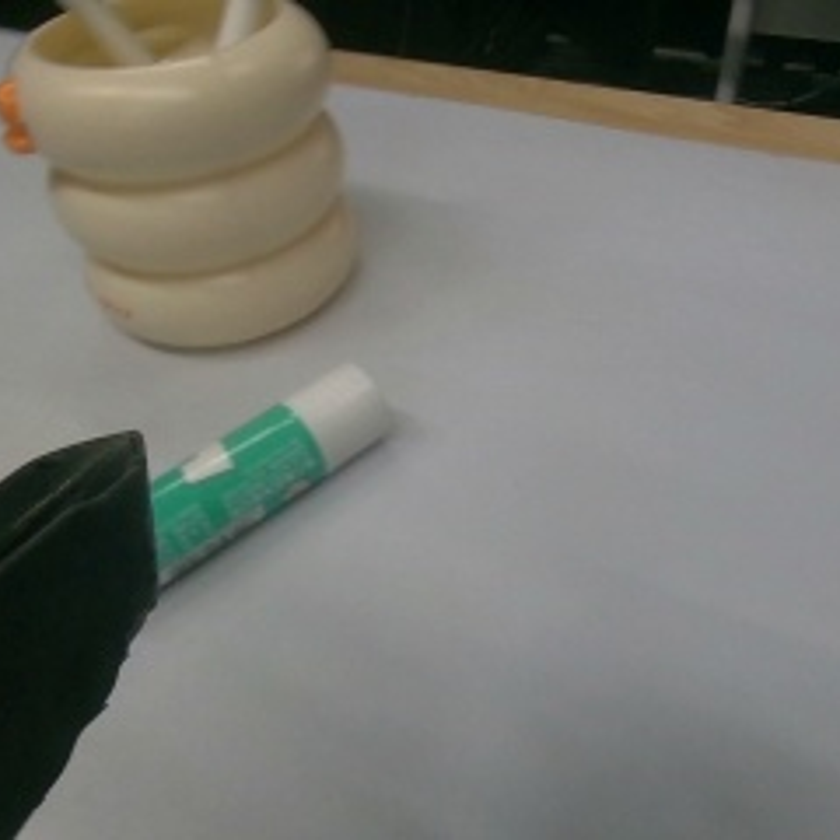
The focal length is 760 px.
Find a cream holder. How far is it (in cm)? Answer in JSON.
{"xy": [187, 145], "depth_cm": 22.1}
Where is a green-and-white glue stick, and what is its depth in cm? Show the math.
Position in the image: (281, 453)
Edges: (231, 432), (280, 505)
Size in the image = sqrt((280 - 231)**2 + (505 - 432)**2) = 88 px
Actual size ~ 2.4 cm
Distance = focal length * actual size / size in the image = 760 * 2.4 / 88 = 20.7 cm
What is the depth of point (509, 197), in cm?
34.5
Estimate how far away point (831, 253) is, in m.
0.30
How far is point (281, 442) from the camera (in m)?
0.21
